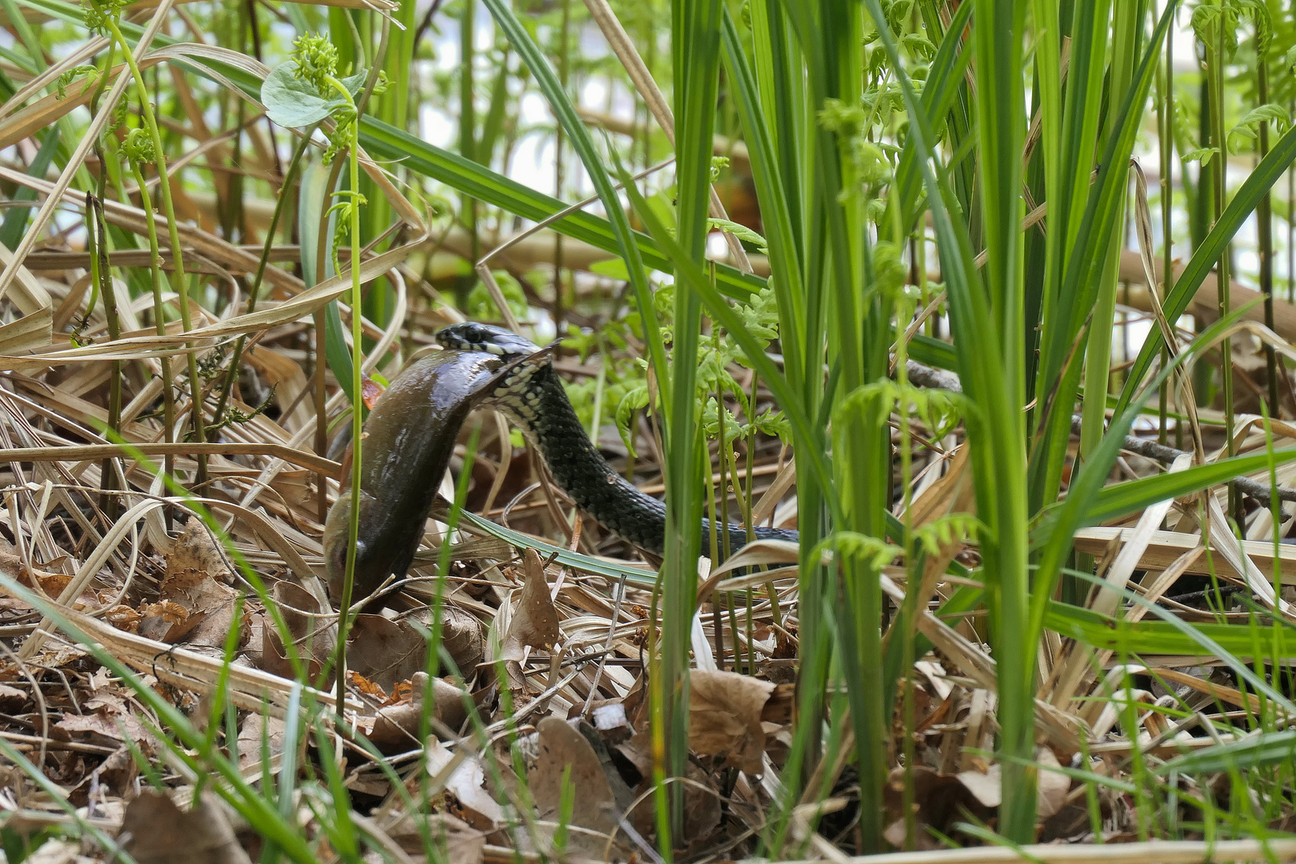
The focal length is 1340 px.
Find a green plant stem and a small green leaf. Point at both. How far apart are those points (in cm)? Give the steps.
Green plant stem: at (358, 398), depth ≈ 34.9 cm
Small green leaf: at (297, 98), depth ≈ 36.7 cm
Difference in the image plane ≈ 8.5 cm
Depth difference = 36.7 - 34.9 = 1.8 cm
Distance = √(difference in the image plane² + depth difference²) = √(8.5² + 1.8²) = 8.7 cm
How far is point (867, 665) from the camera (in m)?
0.317
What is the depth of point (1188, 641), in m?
0.336
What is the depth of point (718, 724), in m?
0.359
